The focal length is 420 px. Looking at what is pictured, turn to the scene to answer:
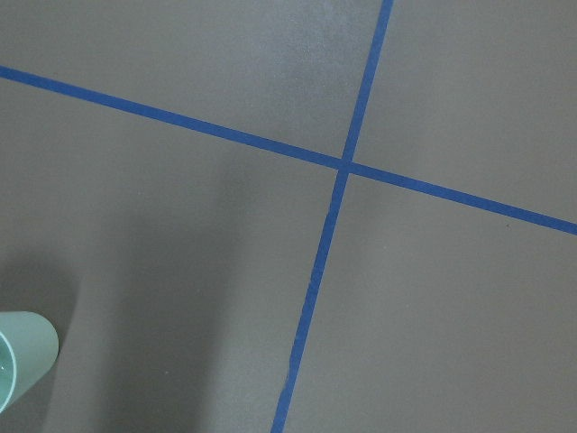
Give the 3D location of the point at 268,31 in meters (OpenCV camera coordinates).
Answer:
(-0.019, -0.168, 0.381)

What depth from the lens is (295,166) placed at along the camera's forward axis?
37.4cm

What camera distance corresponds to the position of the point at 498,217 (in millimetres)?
384

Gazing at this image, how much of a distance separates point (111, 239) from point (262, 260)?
0.132 metres

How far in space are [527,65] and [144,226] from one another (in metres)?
0.387

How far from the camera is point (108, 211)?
36.0cm

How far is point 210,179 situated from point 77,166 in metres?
0.115

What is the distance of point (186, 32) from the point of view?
376 mm

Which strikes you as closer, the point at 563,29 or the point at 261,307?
the point at 261,307

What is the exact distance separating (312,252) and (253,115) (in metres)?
0.134

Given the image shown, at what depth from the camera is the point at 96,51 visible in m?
0.369

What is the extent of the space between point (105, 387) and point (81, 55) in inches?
11.36

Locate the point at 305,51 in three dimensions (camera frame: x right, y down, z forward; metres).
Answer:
(0.015, -0.150, 0.382)

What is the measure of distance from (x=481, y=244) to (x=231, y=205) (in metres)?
0.231

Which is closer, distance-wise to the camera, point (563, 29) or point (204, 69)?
point (204, 69)

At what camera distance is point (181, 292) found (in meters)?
0.359

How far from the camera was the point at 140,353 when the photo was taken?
354 mm

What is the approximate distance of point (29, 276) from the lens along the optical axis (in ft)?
1.152

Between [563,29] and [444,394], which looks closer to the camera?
[444,394]

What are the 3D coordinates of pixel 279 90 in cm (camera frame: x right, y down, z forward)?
(-0.8, -11.3, 37.8)

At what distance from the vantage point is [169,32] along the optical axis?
0.375 metres
